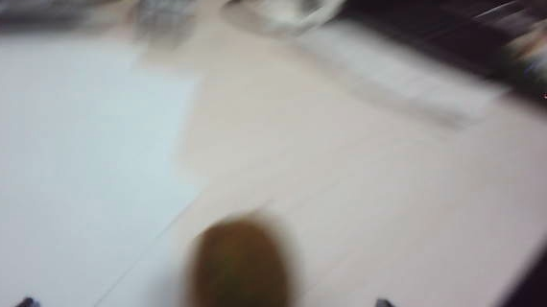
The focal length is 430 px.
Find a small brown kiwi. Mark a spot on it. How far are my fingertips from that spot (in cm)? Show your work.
Where the fingertips would meet: at (205, 306), depth ≈ 9.5 cm
Small brown kiwi: at (241, 283), depth ≈ 20.7 cm
Forward = object depth − fingertip depth = 20.7 − 9.5 = 11.2 cm
Right of the fingertips ≈ 0.6 cm
Down from the fingertips ≈ 3.4 cm
Distance = √(forward² + right² + down²) = √(11.2² + 0.6² + 3.4²) = 11.7 cm
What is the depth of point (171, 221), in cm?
29.8
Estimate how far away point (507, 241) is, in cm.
34.5
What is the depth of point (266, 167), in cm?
36.8
